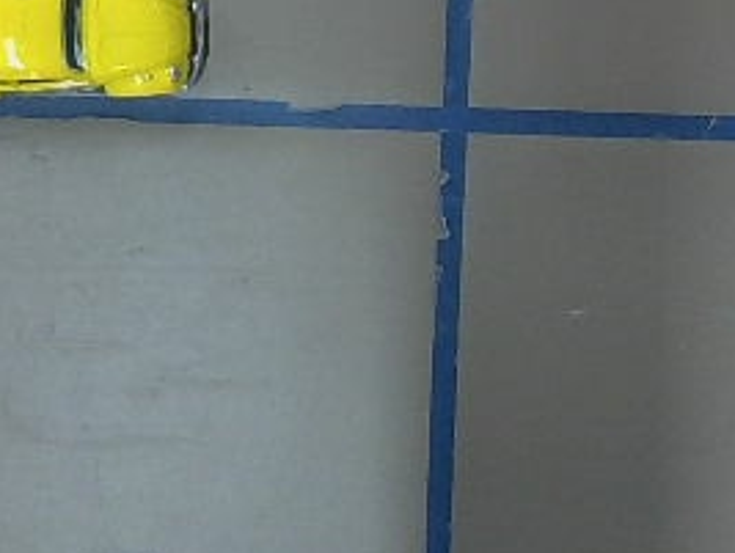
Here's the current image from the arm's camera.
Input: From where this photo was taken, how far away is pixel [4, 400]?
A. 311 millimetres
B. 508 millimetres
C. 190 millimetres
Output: B.
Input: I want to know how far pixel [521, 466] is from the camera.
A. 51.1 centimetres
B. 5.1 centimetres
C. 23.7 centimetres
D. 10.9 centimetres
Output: A.
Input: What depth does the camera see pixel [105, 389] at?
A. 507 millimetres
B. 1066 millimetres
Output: A.
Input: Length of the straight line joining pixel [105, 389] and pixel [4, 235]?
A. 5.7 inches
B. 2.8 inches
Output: B.
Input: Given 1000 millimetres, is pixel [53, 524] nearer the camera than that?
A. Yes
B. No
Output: A.
